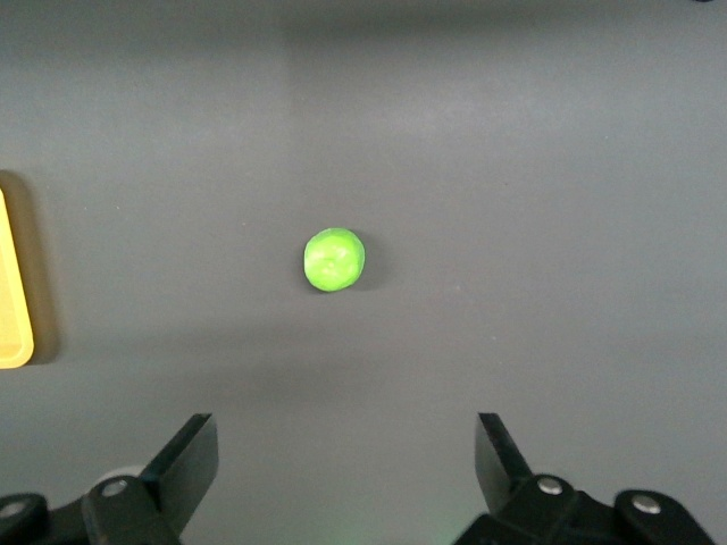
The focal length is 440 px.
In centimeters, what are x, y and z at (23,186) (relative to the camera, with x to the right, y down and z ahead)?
(-44.5, -11.4, 56.4)

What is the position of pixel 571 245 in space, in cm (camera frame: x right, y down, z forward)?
(26.8, -3.7, 57.0)

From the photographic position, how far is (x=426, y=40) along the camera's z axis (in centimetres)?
52.5

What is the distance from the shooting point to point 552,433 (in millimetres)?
622

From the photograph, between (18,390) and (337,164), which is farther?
(18,390)

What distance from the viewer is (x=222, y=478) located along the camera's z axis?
64.3 cm

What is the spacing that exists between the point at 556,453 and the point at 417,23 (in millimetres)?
607

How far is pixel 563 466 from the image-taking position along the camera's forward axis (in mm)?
632

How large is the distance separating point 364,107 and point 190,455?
489 mm

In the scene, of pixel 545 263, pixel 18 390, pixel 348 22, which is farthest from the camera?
pixel 18 390

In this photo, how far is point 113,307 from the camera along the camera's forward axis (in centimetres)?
59.4

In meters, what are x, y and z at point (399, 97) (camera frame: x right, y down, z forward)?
(0.040, -0.218, 0.538)

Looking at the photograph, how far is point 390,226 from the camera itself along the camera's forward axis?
0.569 metres

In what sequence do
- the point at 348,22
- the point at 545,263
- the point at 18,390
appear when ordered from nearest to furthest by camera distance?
the point at 348,22 < the point at 545,263 < the point at 18,390

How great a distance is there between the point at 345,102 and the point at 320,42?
0.076 m

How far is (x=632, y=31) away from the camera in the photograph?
1.705 feet

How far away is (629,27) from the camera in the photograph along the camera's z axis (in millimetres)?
519

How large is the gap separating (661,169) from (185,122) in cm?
60.2

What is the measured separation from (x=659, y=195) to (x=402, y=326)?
0.369m

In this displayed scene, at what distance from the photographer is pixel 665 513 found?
92 mm

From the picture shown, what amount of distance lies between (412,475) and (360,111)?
509 millimetres

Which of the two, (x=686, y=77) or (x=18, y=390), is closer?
(x=686, y=77)
